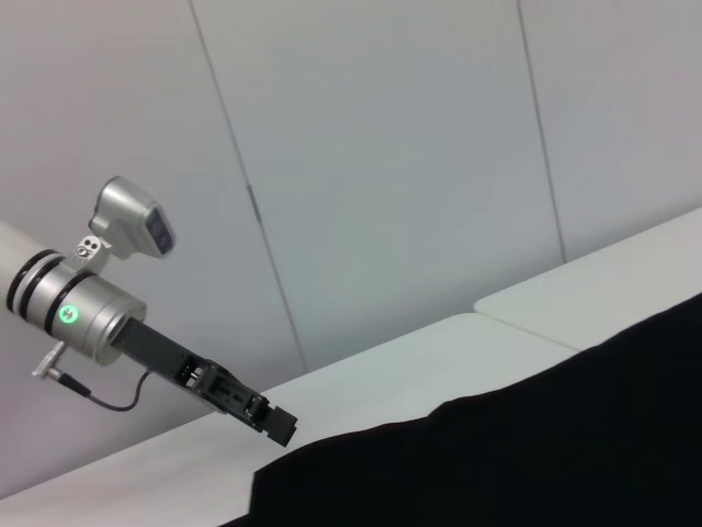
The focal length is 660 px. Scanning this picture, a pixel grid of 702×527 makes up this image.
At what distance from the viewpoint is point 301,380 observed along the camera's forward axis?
29.69 inches

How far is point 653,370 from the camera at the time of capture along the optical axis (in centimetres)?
57.0

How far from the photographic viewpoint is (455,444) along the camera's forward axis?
538 mm

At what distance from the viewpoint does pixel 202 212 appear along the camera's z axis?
746mm

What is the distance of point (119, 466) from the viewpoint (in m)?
0.673

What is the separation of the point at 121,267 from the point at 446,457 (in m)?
0.415

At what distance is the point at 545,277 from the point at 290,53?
426 millimetres

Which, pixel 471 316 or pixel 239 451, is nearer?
pixel 239 451

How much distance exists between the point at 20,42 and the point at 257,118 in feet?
0.789

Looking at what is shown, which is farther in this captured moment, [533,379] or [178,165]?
[178,165]

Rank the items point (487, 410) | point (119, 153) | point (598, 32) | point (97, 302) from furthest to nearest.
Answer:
point (598, 32), point (119, 153), point (487, 410), point (97, 302)

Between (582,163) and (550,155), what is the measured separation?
0.178 feet

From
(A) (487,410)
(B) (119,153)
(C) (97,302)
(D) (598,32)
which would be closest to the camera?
(C) (97,302)

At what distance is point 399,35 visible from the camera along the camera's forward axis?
78.2 cm

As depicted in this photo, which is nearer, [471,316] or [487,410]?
[487,410]

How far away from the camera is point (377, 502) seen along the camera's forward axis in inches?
19.25

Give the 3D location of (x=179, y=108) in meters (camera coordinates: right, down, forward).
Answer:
(-0.191, -0.168, 0.714)

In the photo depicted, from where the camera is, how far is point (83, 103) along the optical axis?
0.682 meters

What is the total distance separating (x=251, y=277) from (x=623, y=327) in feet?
1.342

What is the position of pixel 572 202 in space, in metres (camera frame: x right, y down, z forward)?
(0.294, -0.086, 0.916)

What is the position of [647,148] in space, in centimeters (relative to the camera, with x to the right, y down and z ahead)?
(40.6, -16.3, 93.8)

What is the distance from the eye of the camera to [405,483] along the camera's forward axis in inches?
19.81

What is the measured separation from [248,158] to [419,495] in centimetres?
42.7
